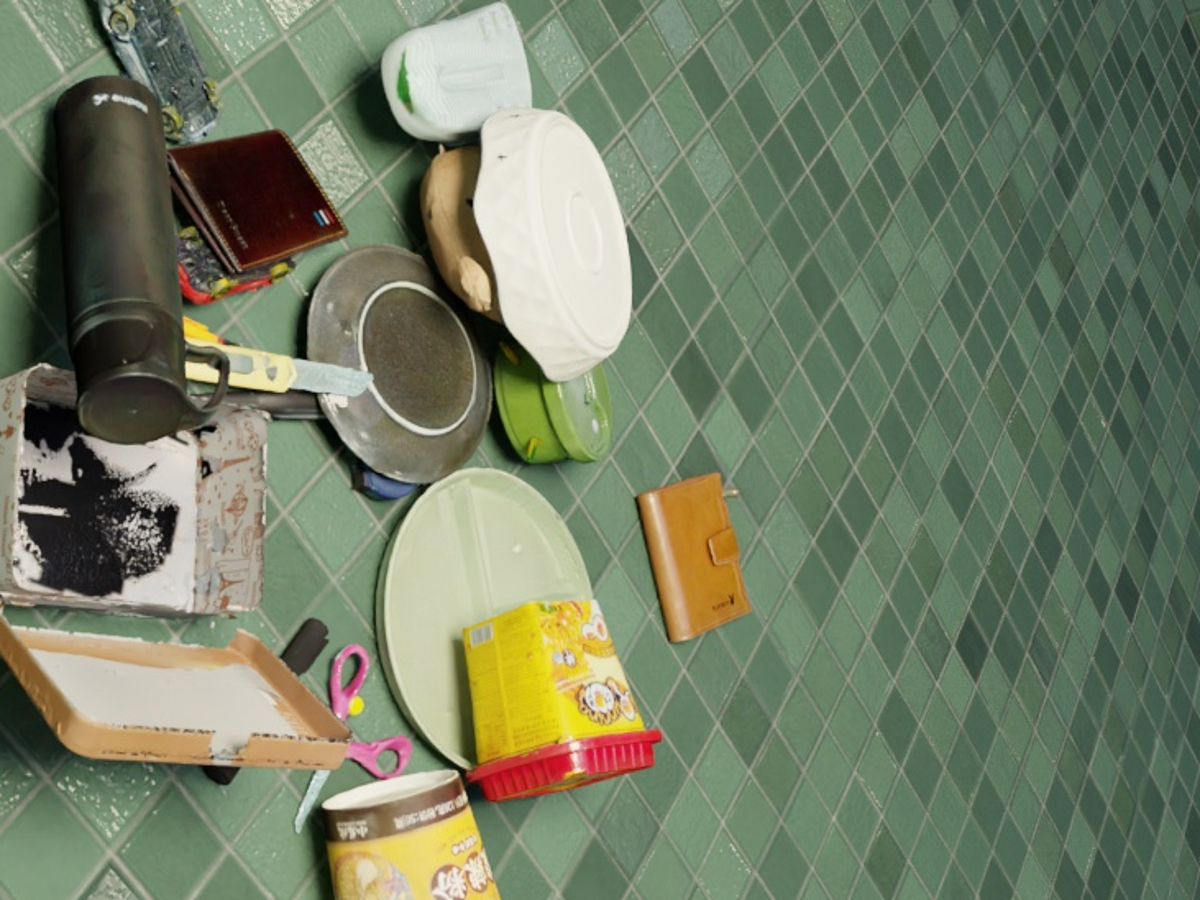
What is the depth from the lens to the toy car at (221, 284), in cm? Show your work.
Edge pixels: (177, 233), (292, 272)
Actual size across the line of sight ≈ 8.1 cm
Apparent size = sqrt((292 - 177)^2 + (272 - 233)^2) = 121 px
Focal length ≈ 1510 px
Distance = focal length * actual size / apparent size = 1510 * 8.1 / 121 = 101.1 cm
